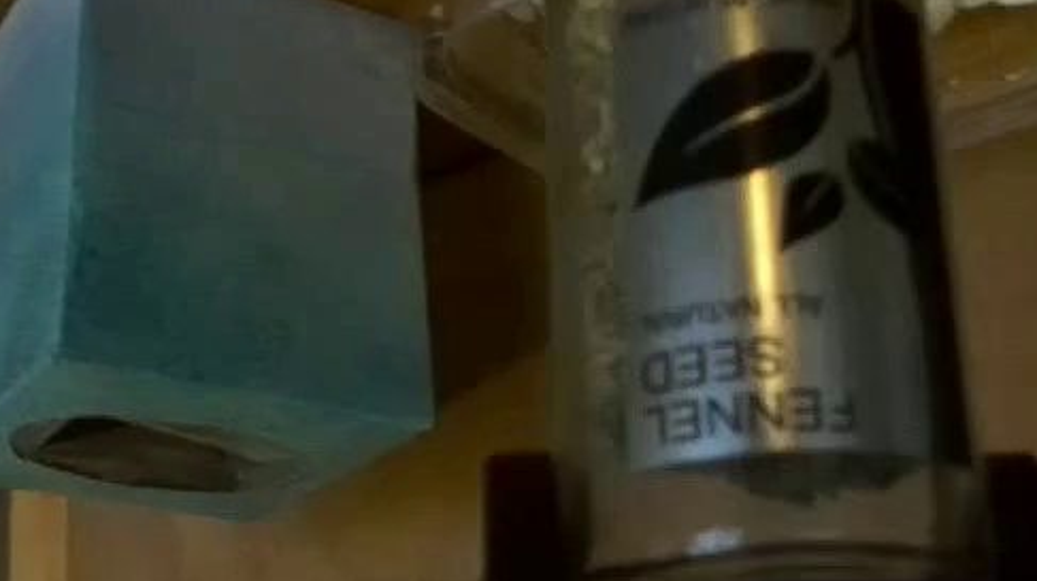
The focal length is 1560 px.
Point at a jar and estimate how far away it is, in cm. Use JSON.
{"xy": [756, 343], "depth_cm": 14.9}
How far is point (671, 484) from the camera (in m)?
0.147
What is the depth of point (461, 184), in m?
0.545
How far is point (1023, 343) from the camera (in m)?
0.418
